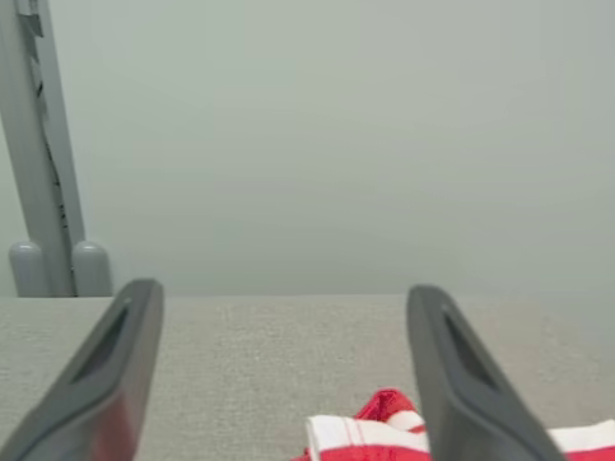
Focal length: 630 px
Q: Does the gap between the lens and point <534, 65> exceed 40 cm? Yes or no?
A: Yes.
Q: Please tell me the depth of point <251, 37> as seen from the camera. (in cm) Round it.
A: 60 cm.
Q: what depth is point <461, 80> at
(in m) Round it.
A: 0.64 m.
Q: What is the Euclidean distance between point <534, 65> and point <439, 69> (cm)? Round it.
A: 10 cm.
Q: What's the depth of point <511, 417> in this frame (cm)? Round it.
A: 8 cm.
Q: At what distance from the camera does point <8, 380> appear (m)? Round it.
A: 0.33 m.
